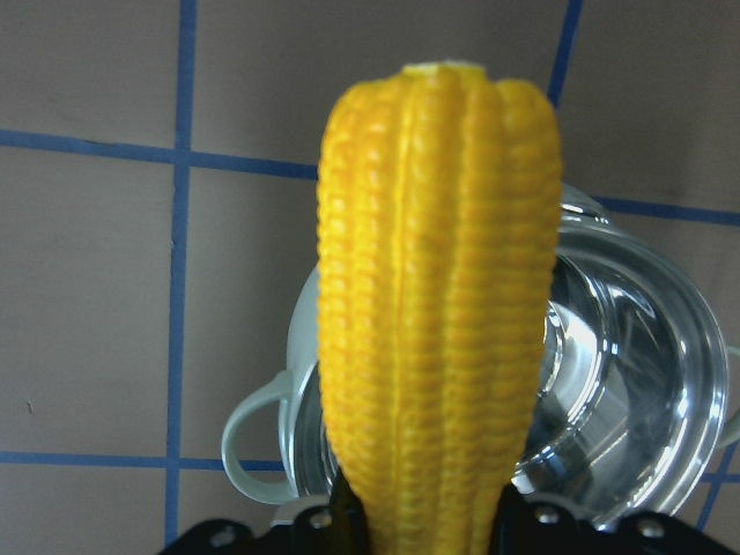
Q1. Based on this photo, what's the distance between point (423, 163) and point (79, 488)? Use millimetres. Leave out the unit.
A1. 444

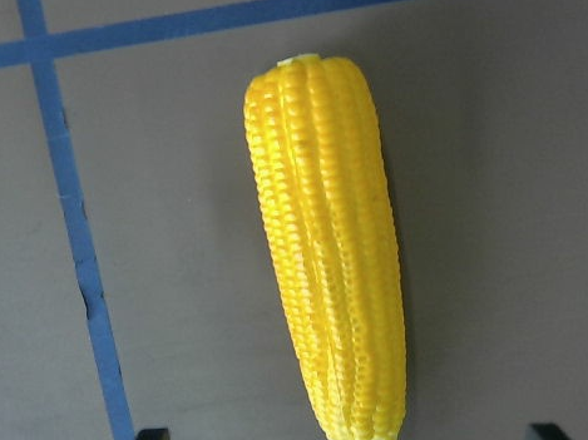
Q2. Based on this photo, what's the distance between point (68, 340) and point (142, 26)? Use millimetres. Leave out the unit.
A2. 141

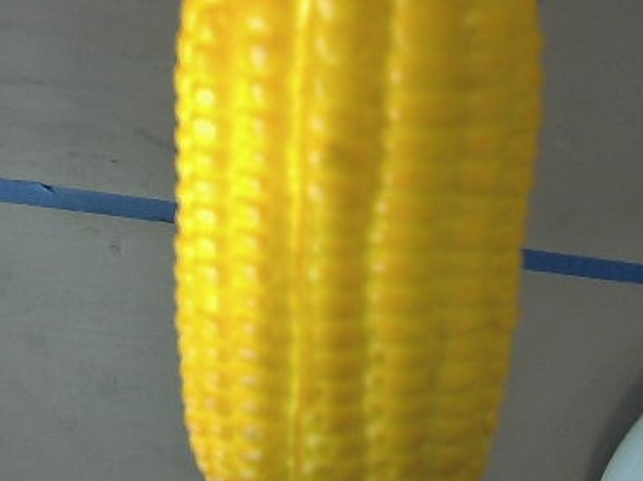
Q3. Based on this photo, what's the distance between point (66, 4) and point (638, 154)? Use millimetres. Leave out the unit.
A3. 255

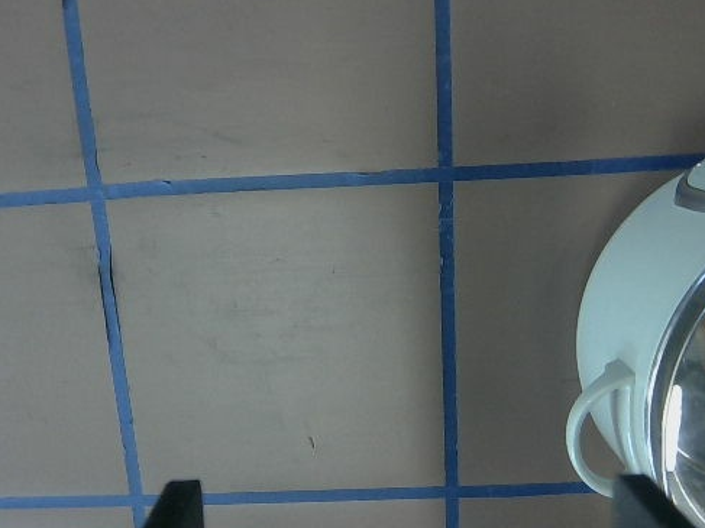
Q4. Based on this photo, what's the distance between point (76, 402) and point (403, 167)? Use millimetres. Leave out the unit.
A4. 295

